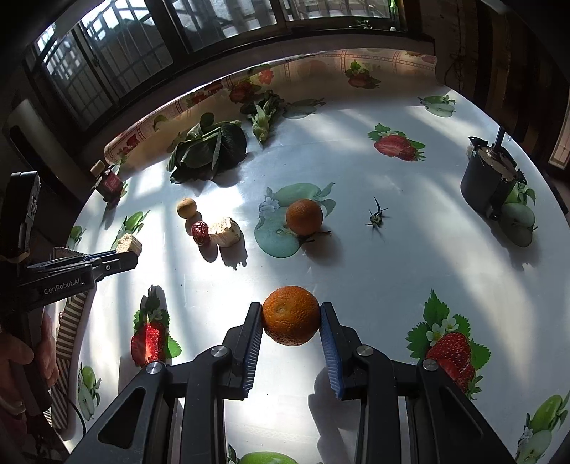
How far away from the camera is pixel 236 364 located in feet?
0.242

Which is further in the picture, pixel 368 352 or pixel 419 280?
pixel 419 280

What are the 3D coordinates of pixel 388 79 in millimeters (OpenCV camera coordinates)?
(224, -384, 333)

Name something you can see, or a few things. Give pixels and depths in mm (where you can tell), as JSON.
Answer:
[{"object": "dark pot", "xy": [490, 180]}, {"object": "fruit stem", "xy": [376, 218], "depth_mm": 187}]

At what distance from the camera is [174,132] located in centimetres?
42.4

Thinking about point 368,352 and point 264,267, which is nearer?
point 368,352

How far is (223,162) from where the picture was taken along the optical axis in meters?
0.277

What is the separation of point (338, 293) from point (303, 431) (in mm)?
110

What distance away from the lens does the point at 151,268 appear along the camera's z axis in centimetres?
22.6

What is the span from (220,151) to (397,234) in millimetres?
249

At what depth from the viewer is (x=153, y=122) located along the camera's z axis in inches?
14.42

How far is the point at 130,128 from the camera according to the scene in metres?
0.375

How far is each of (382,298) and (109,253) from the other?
263 mm

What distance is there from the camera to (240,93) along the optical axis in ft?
1.280

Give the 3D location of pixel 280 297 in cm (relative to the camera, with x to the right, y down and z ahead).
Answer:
(-0.4, 2.3, 11.4)

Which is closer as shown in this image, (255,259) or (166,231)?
(255,259)

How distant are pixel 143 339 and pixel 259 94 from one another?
1.452 feet

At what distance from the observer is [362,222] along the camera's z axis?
190 mm
